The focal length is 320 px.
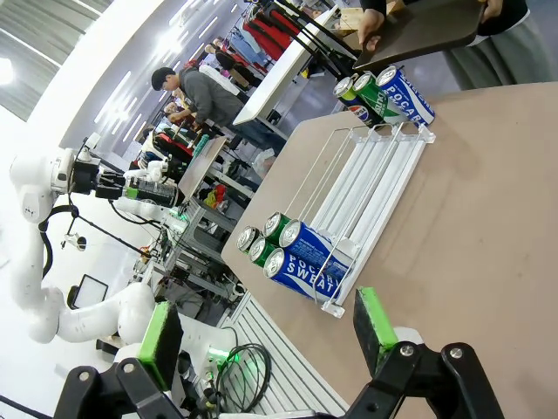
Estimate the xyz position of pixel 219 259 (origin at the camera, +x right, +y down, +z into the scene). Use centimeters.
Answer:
(-52.7, 37.7, 272.5)

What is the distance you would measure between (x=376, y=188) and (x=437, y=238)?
19.5 cm

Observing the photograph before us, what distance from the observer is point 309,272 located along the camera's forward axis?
501 millimetres

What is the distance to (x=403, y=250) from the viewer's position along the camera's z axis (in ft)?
1.568

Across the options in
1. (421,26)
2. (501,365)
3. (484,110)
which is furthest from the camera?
(421,26)

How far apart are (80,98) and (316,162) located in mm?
3737

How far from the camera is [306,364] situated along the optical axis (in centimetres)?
71.3

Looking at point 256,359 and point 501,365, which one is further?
point 256,359

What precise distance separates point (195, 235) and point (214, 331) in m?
1.920

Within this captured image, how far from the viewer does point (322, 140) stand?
92.9cm

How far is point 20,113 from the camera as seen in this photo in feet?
9.391

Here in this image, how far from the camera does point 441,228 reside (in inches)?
17.09

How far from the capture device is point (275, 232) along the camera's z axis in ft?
1.817

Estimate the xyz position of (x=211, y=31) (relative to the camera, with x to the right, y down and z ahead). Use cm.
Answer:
(-100.7, -272.6, 406.9)

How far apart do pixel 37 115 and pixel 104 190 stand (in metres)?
3.695

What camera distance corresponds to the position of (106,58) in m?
3.236

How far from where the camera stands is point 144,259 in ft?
8.916

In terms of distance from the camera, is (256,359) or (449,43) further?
(256,359)

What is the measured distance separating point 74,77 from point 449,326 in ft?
14.273

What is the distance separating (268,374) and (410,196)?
1.954ft

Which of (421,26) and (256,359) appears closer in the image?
(421,26)

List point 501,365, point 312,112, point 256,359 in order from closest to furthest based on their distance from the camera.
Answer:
point 501,365 < point 256,359 < point 312,112

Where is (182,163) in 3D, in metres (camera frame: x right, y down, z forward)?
(-1.154, -0.629, 3.627)
